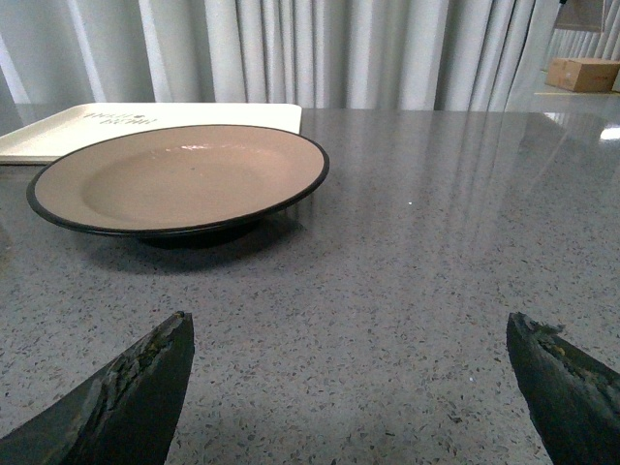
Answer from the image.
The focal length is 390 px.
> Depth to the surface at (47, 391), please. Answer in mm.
Looks like 181 mm.
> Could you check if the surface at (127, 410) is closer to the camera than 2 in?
Nope.
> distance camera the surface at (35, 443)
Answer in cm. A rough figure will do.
I'd estimate 6 cm.
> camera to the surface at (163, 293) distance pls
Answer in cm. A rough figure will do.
About 25 cm from the camera.
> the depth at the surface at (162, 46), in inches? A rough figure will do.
Roughly 26 in from the viewpoint.
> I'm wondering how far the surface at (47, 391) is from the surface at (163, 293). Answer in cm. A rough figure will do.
~8 cm
